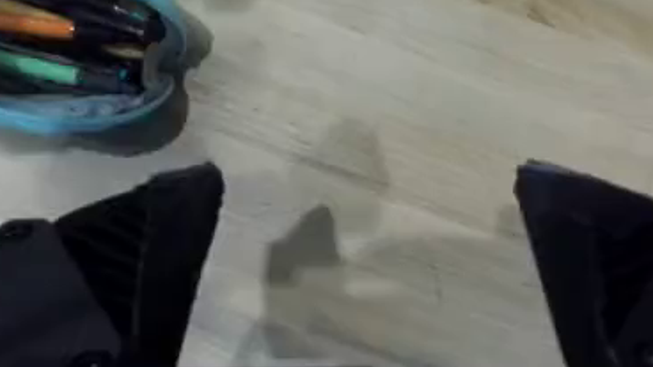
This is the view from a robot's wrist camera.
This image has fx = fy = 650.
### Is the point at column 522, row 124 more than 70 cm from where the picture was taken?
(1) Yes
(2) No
2

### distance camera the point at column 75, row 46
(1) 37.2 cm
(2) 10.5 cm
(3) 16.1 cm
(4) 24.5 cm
1

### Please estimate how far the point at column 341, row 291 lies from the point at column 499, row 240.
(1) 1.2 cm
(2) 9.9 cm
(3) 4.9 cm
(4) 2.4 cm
2

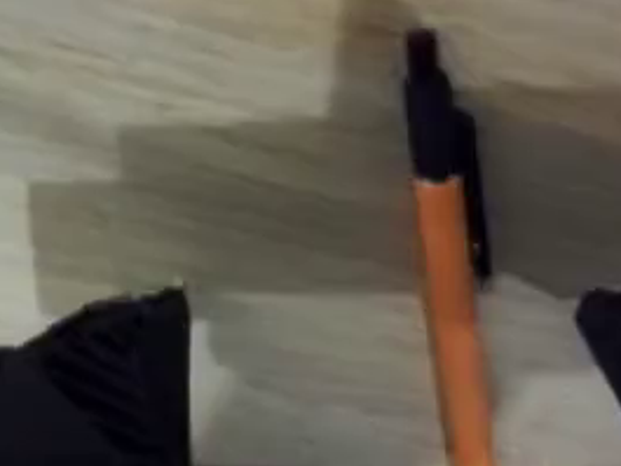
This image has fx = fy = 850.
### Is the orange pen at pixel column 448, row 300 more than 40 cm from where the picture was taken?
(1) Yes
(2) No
2

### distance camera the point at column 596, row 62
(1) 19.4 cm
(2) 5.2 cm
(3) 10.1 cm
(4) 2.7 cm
1

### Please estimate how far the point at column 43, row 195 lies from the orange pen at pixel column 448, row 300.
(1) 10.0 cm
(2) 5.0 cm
1

